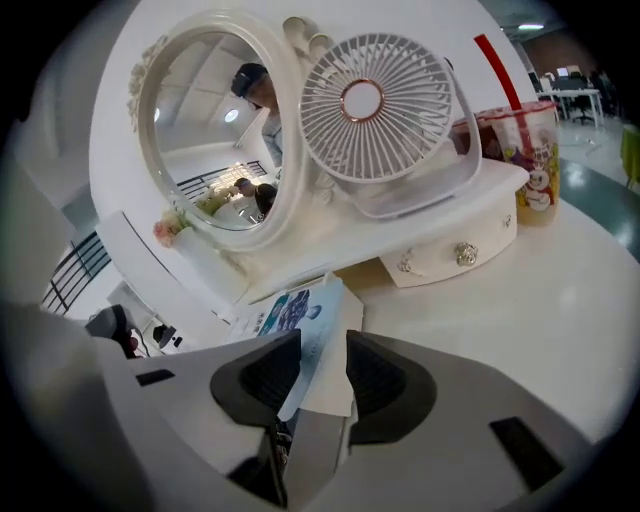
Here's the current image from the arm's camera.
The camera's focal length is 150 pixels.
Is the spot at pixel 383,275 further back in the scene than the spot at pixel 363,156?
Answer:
yes
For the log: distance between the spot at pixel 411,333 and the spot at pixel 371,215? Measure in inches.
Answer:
5.5 inches
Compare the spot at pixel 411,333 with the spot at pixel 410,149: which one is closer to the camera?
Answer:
the spot at pixel 410,149
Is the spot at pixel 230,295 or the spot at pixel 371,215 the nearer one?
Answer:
the spot at pixel 371,215
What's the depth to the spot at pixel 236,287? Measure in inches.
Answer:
14.7 inches
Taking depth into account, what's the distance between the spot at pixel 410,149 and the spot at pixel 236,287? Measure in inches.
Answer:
17.6 inches
